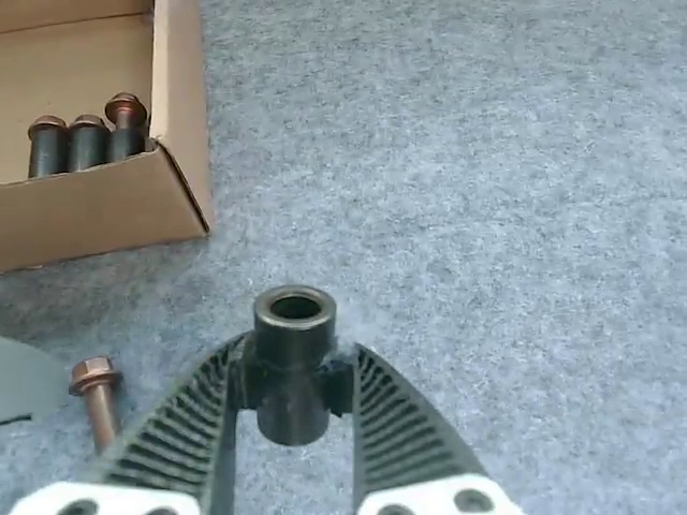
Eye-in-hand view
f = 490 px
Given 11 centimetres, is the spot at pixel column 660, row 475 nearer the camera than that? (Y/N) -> N
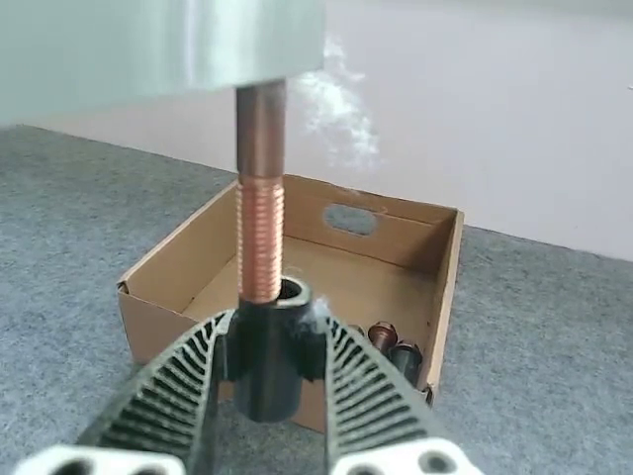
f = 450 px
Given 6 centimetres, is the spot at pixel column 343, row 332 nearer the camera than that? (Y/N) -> N
